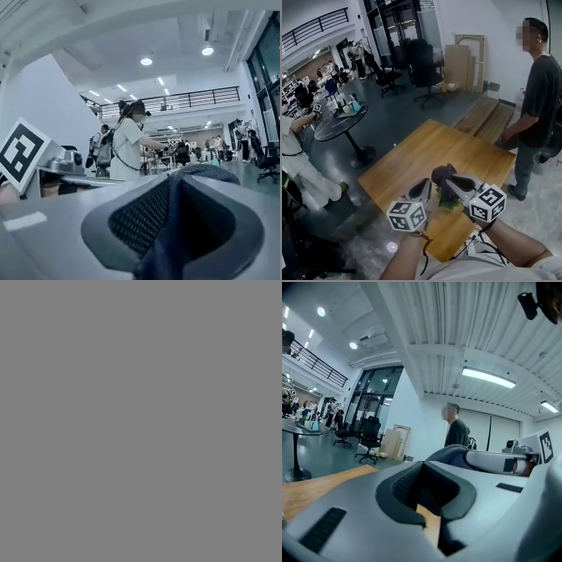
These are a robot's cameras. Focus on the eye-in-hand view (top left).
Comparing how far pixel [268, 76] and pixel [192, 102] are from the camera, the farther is pixel [192, 102].
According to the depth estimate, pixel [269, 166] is 2.24 metres from the camera.
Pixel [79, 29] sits 1.38 metres from the camera.
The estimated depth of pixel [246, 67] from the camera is 4.60 metres.
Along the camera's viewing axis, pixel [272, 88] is 3.27 metres out.
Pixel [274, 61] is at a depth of 2.87 metres.
